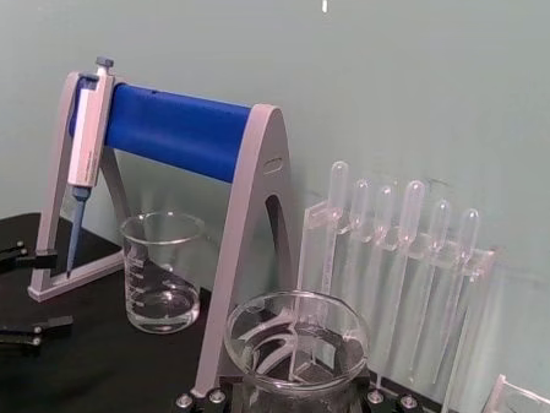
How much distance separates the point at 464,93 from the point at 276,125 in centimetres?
15.7

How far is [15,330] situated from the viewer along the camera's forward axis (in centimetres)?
35.9

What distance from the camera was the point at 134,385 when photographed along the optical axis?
0.467 m

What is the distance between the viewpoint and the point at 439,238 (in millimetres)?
386

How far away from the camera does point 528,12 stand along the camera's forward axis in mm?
352

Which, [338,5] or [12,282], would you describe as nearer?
[338,5]

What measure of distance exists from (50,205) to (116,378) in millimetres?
224

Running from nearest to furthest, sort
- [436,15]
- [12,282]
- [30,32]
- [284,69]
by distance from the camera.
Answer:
[436,15] < [284,69] < [12,282] < [30,32]

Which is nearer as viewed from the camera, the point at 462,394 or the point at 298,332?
the point at 298,332

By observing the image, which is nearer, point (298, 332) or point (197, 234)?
point (298, 332)

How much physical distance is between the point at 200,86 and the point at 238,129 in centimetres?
17.0

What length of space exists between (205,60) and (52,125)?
0.378 m

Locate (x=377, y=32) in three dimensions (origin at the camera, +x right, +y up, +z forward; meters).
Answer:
(0.090, 0.153, 0.423)

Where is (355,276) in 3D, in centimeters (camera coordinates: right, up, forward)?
(8.2, -7.1, 49.0)

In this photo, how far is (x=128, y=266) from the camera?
530mm

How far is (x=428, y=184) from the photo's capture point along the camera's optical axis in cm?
43.1

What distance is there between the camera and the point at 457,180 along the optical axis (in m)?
0.414

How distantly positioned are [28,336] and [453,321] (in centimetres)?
36.1

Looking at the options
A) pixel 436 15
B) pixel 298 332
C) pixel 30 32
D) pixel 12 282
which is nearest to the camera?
pixel 298 332

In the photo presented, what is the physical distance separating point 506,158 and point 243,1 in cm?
30.3

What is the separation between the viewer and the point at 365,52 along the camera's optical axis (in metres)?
0.435

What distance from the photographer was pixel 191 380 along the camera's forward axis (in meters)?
0.479

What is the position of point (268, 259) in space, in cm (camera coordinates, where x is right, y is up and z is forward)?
(-0.7, -6.2, 57.3)
